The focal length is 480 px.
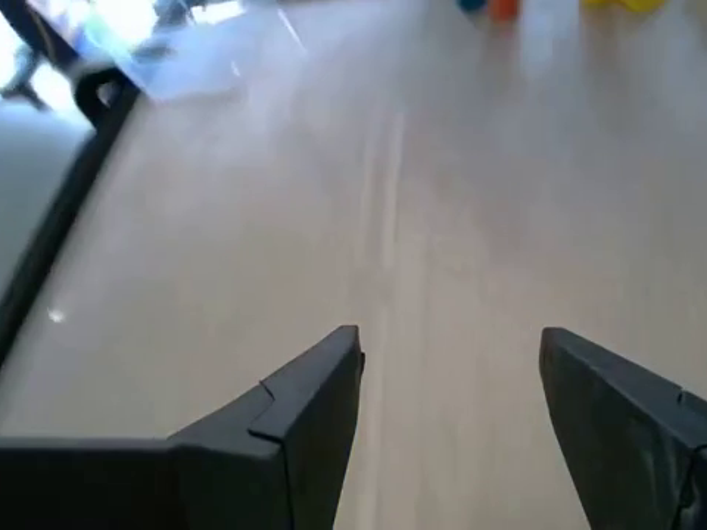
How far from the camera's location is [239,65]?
0.525 metres

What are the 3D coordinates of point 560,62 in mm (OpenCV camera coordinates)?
(184, -180, 409)

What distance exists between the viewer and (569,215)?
33.2cm

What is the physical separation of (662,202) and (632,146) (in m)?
0.055

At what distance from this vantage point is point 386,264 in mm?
356

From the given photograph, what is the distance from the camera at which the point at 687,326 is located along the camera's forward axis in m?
0.272

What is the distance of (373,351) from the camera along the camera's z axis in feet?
1.064

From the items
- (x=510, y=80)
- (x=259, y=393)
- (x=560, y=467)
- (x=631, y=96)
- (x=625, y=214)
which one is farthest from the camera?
(x=510, y=80)

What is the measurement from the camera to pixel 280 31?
552mm

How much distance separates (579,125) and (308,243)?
23.7 cm

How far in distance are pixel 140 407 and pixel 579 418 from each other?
1.128 feet

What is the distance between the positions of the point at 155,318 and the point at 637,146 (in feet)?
1.307

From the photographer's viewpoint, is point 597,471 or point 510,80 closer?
point 597,471

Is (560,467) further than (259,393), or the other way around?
(560,467)

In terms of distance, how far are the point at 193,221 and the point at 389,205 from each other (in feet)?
0.587

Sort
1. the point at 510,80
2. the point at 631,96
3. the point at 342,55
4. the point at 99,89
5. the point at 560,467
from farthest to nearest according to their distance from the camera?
the point at 99,89 → the point at 342,55 → the point at 510,80 → the point at 631,96 → the point at 560,467

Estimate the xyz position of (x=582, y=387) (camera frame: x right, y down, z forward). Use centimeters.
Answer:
(4.0, 2.2, 8.0)

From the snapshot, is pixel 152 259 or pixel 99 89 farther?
pixel 99 89

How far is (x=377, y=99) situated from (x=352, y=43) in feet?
0.319

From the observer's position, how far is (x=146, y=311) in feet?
1.310

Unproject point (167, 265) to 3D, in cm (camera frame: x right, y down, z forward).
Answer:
(-15.7, 0.1, 41.9)

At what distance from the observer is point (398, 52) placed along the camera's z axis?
47.6 cm

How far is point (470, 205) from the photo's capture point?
1.183 ft
